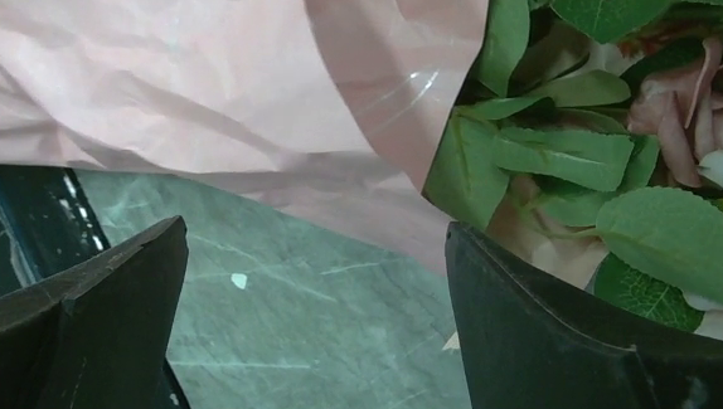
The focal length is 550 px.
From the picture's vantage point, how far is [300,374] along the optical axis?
0.965 feet

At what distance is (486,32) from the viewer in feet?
0.640

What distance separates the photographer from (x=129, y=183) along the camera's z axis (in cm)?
31.5

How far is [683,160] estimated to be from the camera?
0.556ft

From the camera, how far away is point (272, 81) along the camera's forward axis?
0.159 metres

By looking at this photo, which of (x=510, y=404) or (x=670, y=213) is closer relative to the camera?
(x=510, y=404)

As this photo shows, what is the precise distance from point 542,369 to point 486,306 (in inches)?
1.09

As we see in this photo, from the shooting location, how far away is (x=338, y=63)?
0.223 metres

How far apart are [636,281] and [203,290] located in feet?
0.723

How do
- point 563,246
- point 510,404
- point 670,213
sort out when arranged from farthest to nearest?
point 563,246, point 670,213, point 510,404

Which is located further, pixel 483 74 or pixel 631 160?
pixel 483 74

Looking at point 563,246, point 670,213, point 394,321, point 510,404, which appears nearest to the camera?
point 510,404

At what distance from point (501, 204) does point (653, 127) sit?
5.3 centimetres

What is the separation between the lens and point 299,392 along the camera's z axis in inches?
11.66

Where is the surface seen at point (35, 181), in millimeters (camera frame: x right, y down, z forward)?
(-210, -14, 339)

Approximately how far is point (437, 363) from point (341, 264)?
6.5 cm

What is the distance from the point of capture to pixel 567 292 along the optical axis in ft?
0.312

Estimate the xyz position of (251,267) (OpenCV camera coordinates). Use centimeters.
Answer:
(-6.0, 3.4, 29.5)

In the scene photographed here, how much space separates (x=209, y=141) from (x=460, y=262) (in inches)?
3.67

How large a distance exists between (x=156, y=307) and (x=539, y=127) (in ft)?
0.468

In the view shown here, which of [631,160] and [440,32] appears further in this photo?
[440,32]

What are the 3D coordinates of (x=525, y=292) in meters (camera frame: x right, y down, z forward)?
(0.027, 0.015, 0.094)

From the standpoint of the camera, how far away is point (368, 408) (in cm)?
28.4
